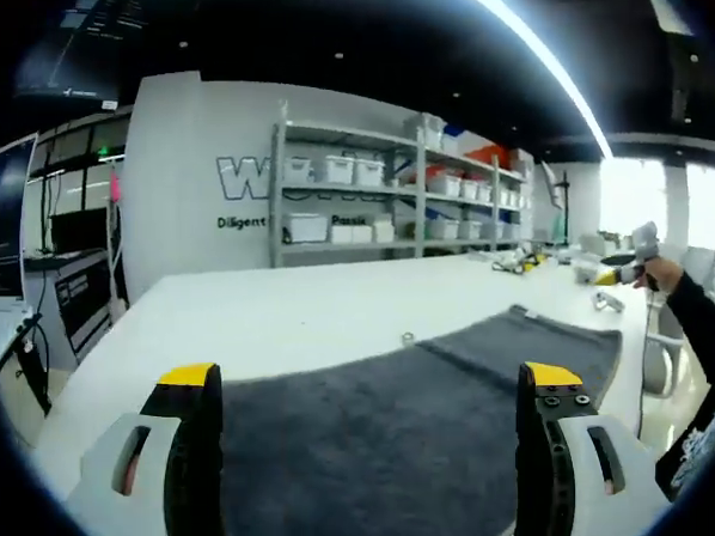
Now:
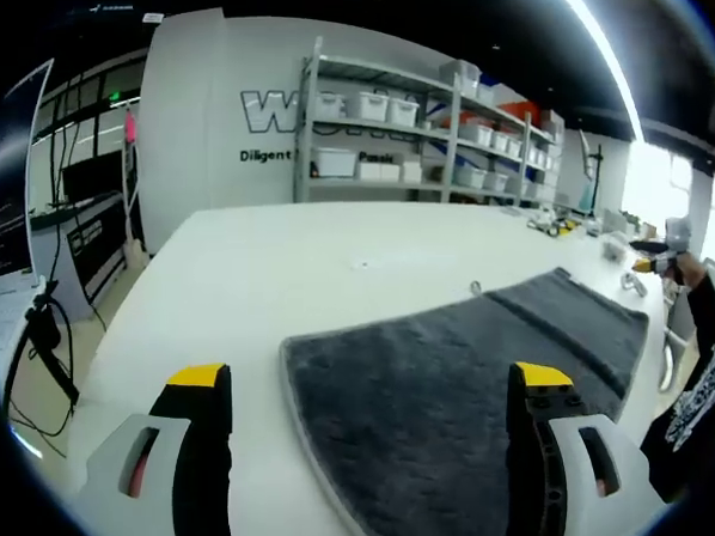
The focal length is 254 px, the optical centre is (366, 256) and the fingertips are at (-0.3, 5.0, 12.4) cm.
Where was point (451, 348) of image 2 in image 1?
[354, 398]
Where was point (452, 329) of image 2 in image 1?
[363, 380]
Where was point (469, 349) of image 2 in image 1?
[373, 399]
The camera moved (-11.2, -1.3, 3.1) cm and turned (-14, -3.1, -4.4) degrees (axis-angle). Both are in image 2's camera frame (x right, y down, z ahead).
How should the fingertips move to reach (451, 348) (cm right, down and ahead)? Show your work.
Same point in image 1: (354, 398)
Lens distortion: too large to triangulate
Estimated depth ~ 28.4 cm
Right of the camera ~ 10.4 cm
Down from the camera ~ 11.3 cm
Offset = (right, down, depth) - fingertips = (10.4, 11.3, 28.4) - (-0.3, 5.0, 12.4) = (10.7, 6.3, 16.0) cm
Between the fingers? no
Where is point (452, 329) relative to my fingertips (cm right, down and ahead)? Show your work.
Same point in image 1: (363, 380)
Lens distortion: too large to triangulate
Estimated depth ~ 32.0 cm
Right of the camera ~ 11.6 cm
Down from the camera ~ 9.9 cm
Offset = (right, down, depth) - fingertips = (11.6, 9.9, 32.0) - (-0.3, 5.0, 12.4) = (11.9, 4.9, 19.6) cm
Between the fingers? no
